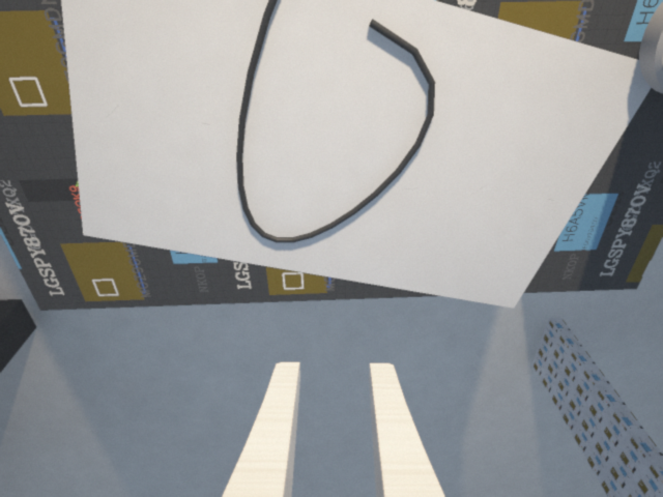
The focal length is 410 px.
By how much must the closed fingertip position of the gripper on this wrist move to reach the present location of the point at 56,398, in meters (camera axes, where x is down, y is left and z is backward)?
(0.656, 1.266, -1.790)

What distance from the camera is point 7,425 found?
1992 millimetres

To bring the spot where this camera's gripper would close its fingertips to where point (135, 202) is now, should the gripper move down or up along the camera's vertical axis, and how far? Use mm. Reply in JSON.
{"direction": "up", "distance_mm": 74}

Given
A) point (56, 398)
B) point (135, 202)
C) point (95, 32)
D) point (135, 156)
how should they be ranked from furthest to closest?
point (56, 398) > point (135, 202) > point (135, 156) > point (95, 32)

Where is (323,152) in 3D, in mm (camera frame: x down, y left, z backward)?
(-82, 7, -351)

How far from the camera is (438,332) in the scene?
5.803 feet

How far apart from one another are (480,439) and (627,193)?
7.166 feet

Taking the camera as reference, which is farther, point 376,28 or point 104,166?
point 104,166

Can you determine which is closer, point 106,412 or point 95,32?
point 95,32

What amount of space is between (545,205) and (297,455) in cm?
220.3

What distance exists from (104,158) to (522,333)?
1.82m

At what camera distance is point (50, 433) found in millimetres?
2040

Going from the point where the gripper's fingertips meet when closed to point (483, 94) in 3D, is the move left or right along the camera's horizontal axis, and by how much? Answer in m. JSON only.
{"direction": "right", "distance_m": 0.121}

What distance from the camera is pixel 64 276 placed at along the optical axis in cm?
41.1

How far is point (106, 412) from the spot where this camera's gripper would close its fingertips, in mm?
2276

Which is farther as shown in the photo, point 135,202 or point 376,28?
point 135,202

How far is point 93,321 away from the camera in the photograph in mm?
1659

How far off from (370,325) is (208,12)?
153.9 cm

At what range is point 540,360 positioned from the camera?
182.1 cm

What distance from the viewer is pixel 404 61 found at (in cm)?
31.5

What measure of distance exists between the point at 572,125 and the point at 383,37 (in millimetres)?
177

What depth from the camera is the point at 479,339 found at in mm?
1799

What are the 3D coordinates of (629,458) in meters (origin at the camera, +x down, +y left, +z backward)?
(0.661, -0.939, -1.302)

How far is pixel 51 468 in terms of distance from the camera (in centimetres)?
220.4

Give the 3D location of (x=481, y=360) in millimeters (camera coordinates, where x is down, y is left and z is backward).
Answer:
(510, -679, -1875)

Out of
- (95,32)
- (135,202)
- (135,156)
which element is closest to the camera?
(95,32)

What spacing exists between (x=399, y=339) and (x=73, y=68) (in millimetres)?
1636
